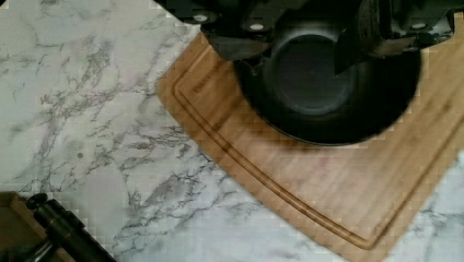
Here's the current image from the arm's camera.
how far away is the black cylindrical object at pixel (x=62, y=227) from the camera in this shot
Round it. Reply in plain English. That's 28 cm.
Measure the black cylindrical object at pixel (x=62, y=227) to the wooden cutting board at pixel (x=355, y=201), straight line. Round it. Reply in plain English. Somewhere around 27 cm.
